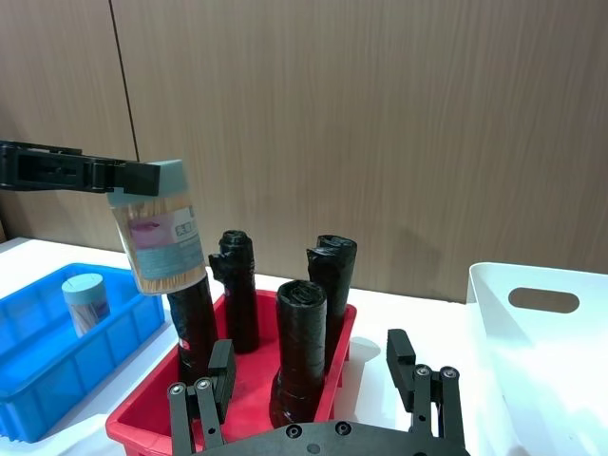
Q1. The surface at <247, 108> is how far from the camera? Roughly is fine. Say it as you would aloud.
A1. Fifty-nine centimetres.

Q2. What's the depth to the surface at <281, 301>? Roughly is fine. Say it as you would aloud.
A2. Thirty-one centimetres.

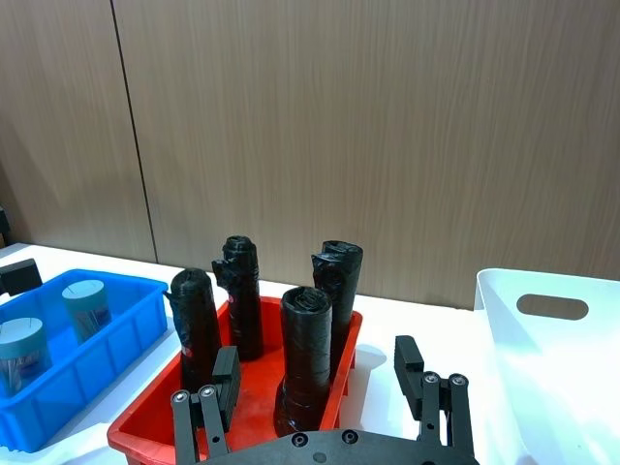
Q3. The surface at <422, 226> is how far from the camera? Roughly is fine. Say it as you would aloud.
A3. Fifty-seven centimetres.

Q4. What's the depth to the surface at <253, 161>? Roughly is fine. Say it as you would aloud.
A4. Sixty-two centimetres.

